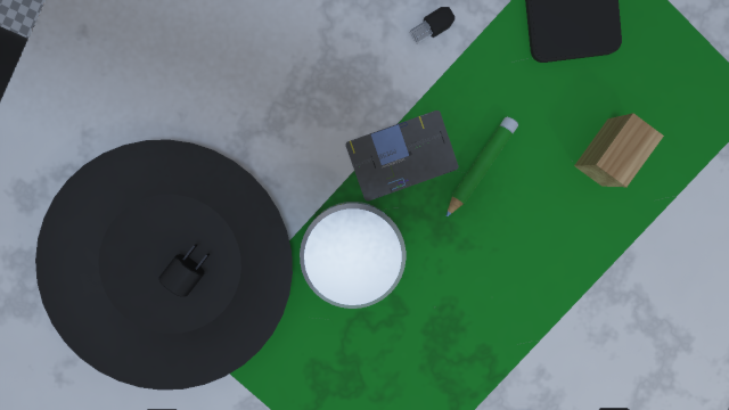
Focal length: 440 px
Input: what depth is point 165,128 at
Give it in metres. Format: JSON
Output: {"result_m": 0.371}
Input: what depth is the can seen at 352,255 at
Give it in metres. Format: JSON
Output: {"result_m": 0.347}
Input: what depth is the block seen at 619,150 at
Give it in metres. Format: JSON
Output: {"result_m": 0.349}
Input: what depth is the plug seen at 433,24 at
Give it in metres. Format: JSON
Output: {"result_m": 0.359}
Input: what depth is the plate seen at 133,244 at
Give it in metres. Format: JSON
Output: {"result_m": 0.372}
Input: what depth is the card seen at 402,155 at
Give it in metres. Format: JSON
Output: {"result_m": 0.378}
